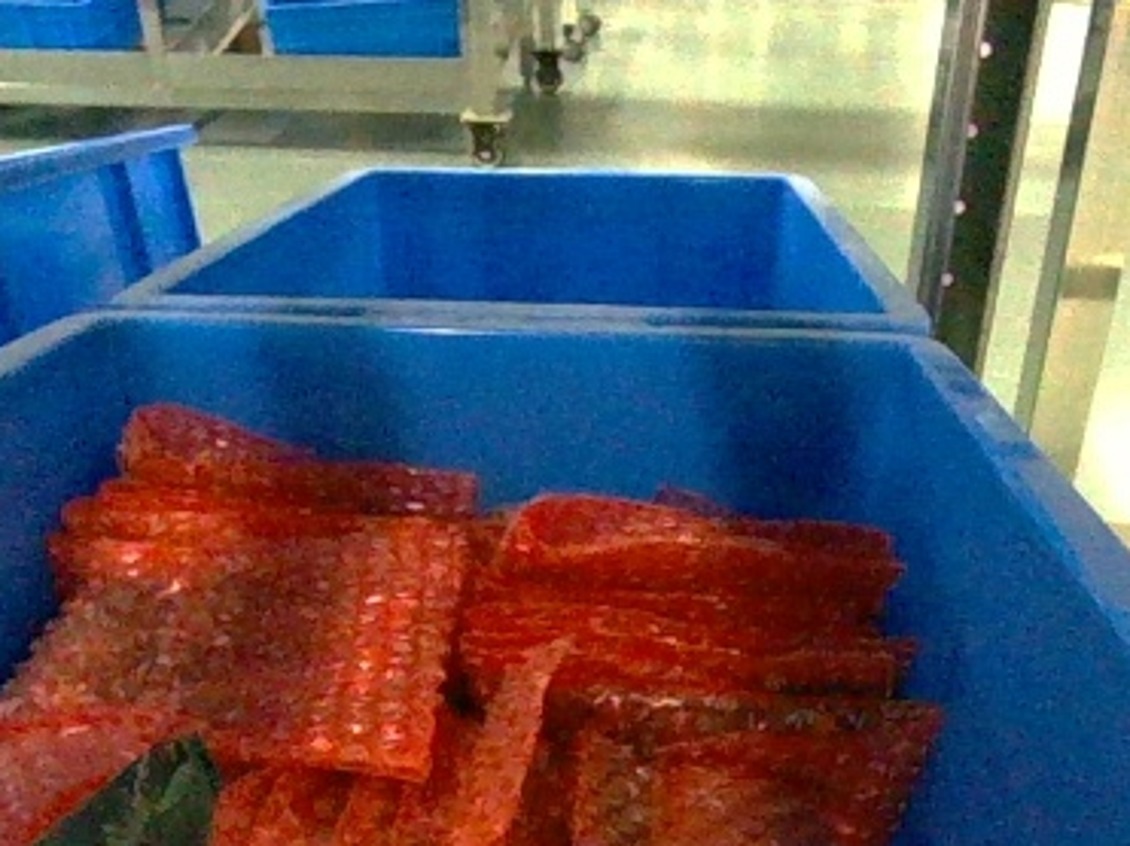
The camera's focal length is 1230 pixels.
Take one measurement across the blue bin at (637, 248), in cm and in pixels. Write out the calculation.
Actual size ≈ 35.1 cm
Opposite edges: (231, 236), (874, 255)
Apparent size = √((874 − 231)² + (255 − 236)²) = 643 px
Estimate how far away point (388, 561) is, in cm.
40.9
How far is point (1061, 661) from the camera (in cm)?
27.9
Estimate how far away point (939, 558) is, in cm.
38.3
